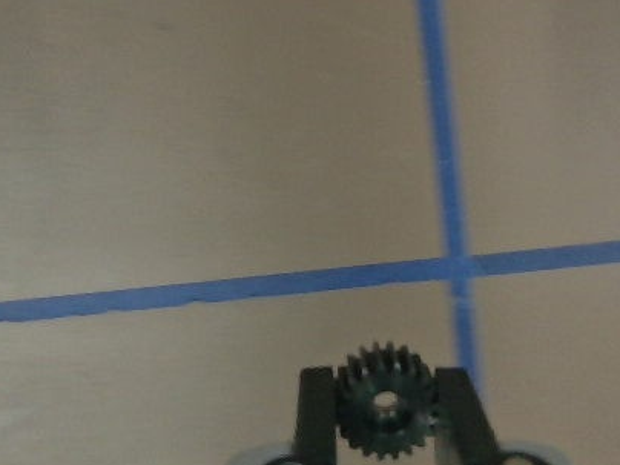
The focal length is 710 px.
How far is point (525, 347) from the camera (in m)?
0.317
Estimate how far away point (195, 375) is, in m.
0.318
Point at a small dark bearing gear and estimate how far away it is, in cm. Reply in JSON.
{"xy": [384, 385], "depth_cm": 15.3}
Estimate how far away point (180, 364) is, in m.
0.317
